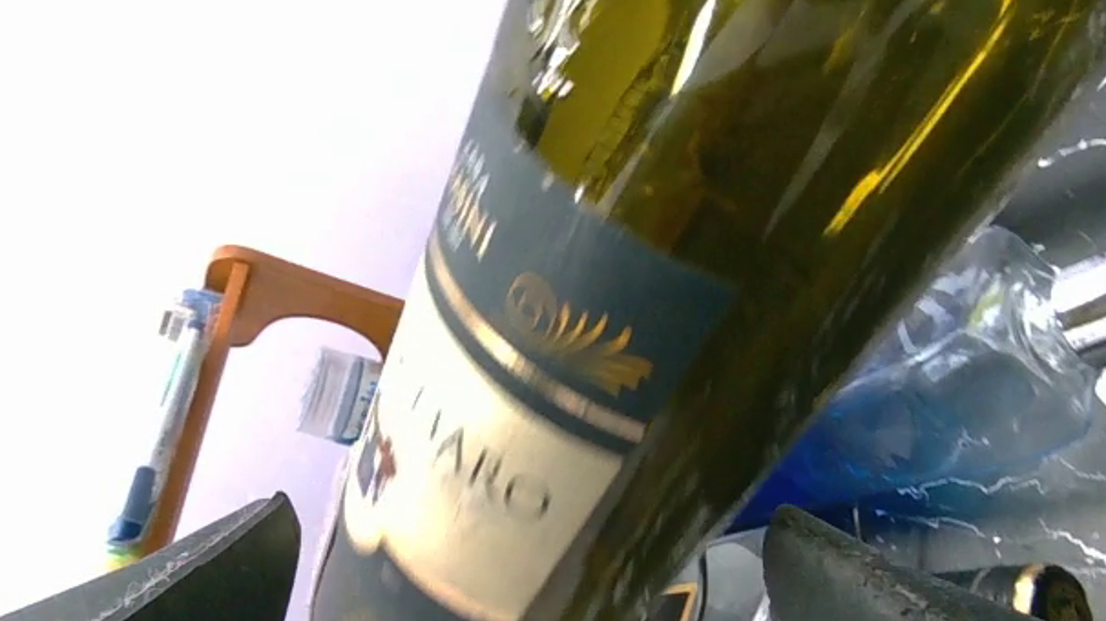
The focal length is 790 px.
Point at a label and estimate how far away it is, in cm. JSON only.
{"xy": [559, 320], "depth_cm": 10.5}
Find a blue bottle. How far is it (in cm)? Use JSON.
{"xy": [962, 402], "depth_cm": 26.9}
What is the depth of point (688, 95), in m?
0.090
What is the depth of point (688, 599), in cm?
33.1
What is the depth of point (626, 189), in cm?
9.6
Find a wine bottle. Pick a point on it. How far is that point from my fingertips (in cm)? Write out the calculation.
Where the fingertips would meet: pixel (524, 522), depth ≈ 14.9 cm
Wine bottle: pixel (747, 145), depth ≈ 9.0 cm
Ahead = object depth − fingertip depth = 9.0 − 14.9 = -5.9 cm
Right of the fingertips ≈ 2.6 cm
Down from the fingertips ≈ -5.0 cm
Distance = √(ahead² + right² + down²) = √((-5.9)² + 2.6² + (-5.0)²) = 8.2 cm
